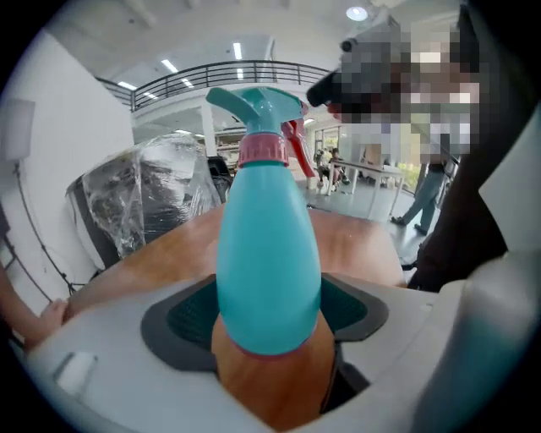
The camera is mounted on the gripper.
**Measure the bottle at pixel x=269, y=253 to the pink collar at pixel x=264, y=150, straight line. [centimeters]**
~4.8 cm

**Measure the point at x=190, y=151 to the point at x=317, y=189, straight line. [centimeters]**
~298.7 cm

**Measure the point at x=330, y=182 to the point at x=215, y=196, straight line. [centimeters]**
~233.8 cm

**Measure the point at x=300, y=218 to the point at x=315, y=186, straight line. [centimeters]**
~333.8 cm

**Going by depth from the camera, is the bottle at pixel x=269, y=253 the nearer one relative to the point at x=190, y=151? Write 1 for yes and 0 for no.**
1

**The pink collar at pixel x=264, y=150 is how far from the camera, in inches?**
~2.3 in

